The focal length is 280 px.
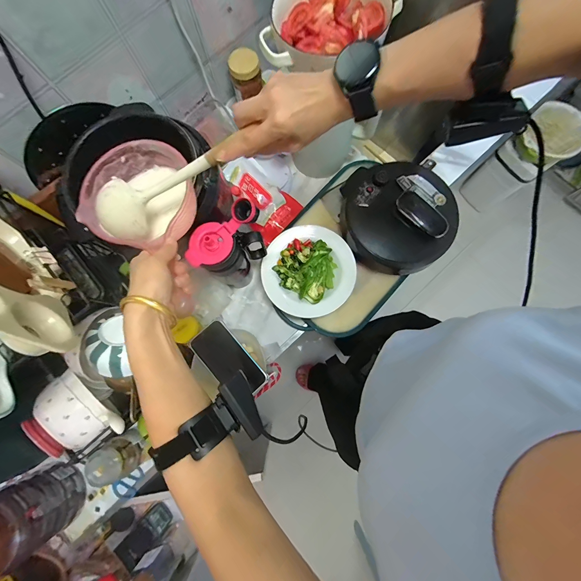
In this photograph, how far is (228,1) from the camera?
596 millimetres

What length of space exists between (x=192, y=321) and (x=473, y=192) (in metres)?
1.58

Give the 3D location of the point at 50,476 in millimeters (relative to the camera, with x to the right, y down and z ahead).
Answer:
(-495, 383, 580)

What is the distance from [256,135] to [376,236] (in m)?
0.39

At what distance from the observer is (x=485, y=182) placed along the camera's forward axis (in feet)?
4.56

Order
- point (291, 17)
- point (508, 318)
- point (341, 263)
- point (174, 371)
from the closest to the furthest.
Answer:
1. point (508, 318)
2. point (174, 371)
3. point (291, 17)
4. point (341, 263)

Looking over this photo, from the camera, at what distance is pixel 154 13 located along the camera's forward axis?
51.2cm

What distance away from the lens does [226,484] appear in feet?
0.83

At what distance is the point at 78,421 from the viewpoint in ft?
1.60

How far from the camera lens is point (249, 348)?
662 mm

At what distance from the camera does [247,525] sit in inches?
9.29

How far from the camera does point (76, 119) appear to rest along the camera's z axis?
54.9cm

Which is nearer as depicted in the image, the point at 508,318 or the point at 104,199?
the point at 508,318

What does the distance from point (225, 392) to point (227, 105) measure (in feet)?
2.56

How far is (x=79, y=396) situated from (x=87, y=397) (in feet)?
0.04

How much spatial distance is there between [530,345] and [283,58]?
0.51 meters

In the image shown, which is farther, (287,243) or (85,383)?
(287,243)

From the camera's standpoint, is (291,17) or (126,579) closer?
(291,17)

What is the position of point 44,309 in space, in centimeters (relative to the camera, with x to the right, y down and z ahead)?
(-33.2, 2.6, 37.9)

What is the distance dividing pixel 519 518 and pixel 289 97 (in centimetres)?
36.1

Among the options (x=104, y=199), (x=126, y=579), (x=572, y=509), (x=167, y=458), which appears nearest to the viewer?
(x=572, y=509)

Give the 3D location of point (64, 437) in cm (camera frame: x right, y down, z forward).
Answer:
(-38.8, 25.2, 48.2)

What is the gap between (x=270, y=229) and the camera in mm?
693
